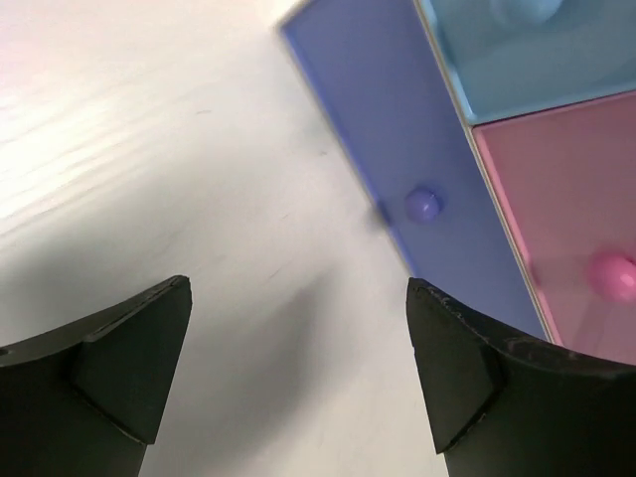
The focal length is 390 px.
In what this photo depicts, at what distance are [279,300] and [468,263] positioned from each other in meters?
0.105

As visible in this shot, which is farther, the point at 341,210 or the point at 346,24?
the point at 341,210

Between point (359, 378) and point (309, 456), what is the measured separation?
0.053 meters

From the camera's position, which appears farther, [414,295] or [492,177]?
[492,177]

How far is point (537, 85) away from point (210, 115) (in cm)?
13.5

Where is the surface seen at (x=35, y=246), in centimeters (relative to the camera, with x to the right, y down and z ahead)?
(-10.6, 0.2, 14.8)

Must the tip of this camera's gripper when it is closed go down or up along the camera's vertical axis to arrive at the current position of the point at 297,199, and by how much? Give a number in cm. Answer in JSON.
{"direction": "up", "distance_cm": 4.0}

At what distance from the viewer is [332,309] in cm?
22.7

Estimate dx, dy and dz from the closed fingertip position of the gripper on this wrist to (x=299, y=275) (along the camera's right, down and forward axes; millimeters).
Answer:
(-1, 2, 64)

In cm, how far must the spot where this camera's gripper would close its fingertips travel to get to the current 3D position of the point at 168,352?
5.1

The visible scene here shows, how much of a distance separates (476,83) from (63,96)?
160 mm

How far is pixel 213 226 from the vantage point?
18.6 cm

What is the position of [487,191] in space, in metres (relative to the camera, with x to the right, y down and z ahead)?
(0.080, -0.023, 0.176)

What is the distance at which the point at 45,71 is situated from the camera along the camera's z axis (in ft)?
0.483

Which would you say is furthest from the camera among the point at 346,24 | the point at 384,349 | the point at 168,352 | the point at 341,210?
the point at 384,349

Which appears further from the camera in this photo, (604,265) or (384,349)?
(384,349)

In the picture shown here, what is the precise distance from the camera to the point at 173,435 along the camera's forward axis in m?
0.180

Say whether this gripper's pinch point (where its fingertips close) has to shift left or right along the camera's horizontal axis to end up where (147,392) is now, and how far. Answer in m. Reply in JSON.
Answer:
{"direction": "left", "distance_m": 0.042}

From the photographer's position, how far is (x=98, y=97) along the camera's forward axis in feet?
0.517

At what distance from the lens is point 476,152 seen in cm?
16.6

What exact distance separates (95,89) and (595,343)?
251 mm

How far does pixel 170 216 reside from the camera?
0.175 meters

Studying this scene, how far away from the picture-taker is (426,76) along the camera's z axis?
0.161m

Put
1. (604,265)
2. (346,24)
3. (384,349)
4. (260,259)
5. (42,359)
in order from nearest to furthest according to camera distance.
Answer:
(42,359) → (604,265) → (346,24) → (260,259) → (384,349)

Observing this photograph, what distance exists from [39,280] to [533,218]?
0.205 meters

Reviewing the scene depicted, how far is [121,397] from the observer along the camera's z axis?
0.098m

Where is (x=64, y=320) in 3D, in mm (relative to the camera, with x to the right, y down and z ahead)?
(-98, 31, 154)
